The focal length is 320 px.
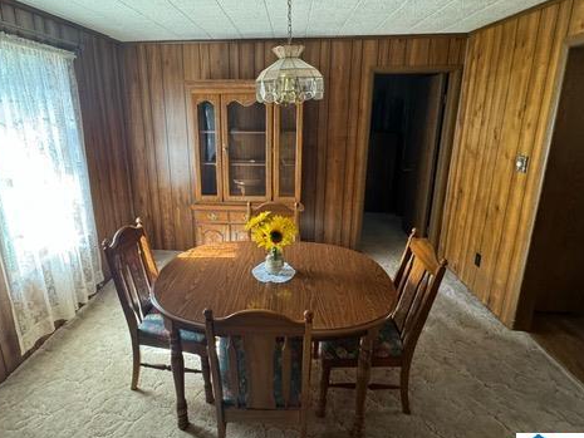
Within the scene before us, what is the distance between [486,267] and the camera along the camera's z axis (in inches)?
115

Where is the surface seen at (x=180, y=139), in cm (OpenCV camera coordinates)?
(-123, -88, 338)

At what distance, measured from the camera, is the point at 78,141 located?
246 cm

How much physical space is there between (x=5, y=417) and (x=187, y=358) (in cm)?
99

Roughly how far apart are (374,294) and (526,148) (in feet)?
5.48

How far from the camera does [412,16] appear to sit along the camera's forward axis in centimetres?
248

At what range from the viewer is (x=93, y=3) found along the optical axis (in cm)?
193

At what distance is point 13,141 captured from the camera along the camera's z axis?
1813 mm

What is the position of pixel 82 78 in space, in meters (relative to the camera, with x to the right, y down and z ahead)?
(-1.81, -1.22, 2.54)

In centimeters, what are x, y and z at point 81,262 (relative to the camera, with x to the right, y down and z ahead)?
(-172, 35, 252)

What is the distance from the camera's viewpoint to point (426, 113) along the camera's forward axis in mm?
3789

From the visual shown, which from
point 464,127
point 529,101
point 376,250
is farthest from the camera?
point 376,250

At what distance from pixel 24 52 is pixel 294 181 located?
238 cm

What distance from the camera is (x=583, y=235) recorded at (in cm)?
271

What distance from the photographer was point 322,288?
1.77m

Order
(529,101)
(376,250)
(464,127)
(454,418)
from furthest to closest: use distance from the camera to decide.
(376,250) → (464,127) → (529,101) → (454,418)

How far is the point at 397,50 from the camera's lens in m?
3.14

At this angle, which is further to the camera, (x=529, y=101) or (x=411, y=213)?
(x=411, y=213)

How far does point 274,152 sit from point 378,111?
2.71 m

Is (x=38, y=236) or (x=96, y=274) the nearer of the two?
(x=38, y=236)

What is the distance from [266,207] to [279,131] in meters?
0.93

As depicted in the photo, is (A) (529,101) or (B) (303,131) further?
(B) (303,131)

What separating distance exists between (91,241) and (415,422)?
2.64 m
